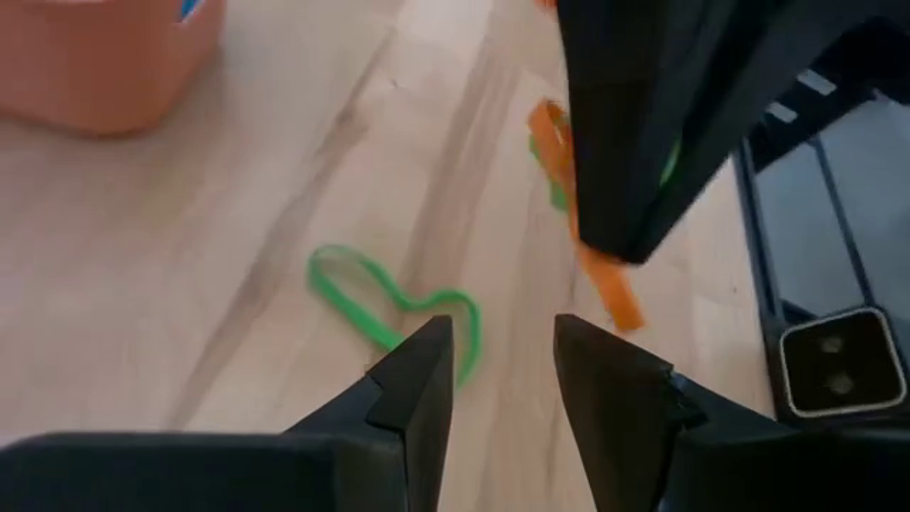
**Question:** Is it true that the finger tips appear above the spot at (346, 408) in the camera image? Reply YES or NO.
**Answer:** YES.

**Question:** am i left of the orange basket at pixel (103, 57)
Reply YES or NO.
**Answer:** NO

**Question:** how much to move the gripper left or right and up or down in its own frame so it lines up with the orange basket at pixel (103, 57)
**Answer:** Go 106mm to the left and 65mm up.

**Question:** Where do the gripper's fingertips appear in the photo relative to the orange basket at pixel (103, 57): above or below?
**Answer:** The gripper's fingertips appear below the orange basket at pixel (103, 57) in the photo.

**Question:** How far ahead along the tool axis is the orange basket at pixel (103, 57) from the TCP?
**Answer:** Still 37mm.

